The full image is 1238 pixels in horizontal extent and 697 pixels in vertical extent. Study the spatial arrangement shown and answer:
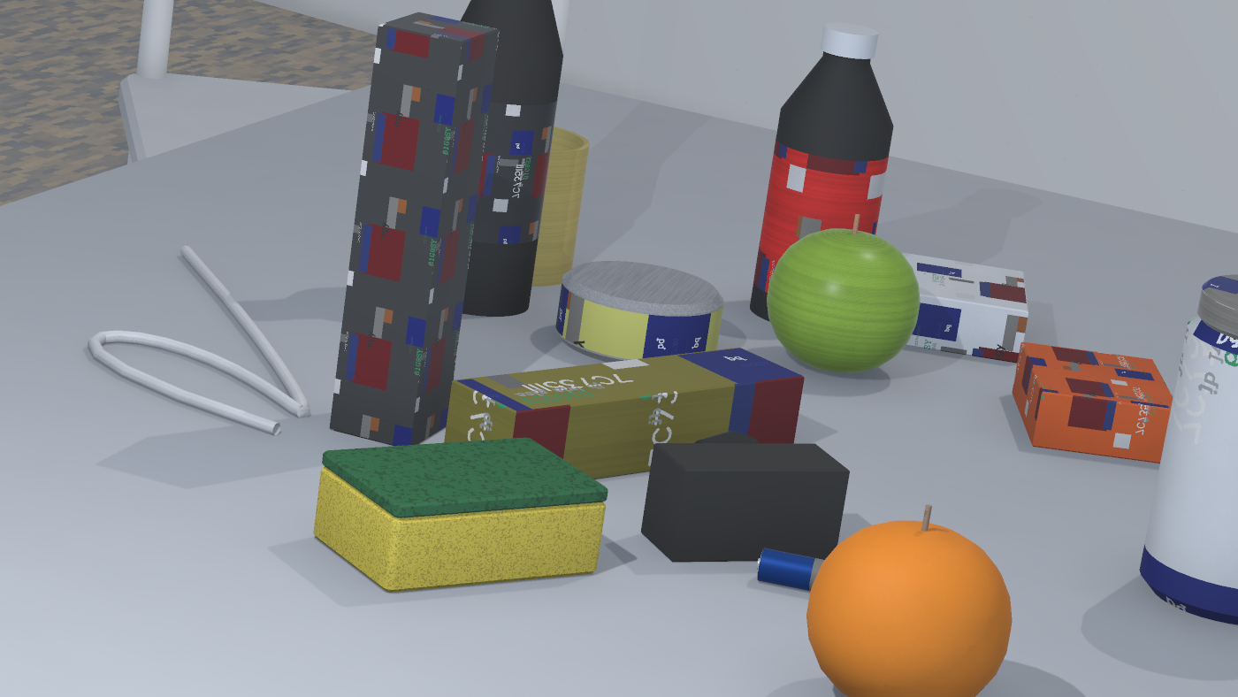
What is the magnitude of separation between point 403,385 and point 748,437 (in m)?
0.160

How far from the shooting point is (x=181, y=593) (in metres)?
1.334

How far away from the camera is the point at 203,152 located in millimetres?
2026

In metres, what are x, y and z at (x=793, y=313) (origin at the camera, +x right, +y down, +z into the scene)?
(0.090, -0.018, 1.732)

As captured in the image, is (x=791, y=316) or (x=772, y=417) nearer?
(x=772, y=417)

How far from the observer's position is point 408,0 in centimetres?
575.0

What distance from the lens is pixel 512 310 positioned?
1779 mm

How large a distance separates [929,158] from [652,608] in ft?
12.784

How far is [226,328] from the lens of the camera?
1.686 m

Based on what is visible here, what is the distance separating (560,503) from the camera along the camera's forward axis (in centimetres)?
139.7

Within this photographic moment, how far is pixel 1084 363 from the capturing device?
173.6 cm

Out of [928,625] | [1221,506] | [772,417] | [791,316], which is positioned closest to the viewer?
[928,625]

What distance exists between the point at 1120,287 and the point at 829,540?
1.970 feet

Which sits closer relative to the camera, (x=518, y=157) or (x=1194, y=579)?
(x=1194, y=579)

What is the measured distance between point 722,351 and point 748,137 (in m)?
0.663

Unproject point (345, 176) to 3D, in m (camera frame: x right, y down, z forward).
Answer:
(-0.164, -0.103, 2.018)

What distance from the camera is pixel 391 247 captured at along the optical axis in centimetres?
152.3
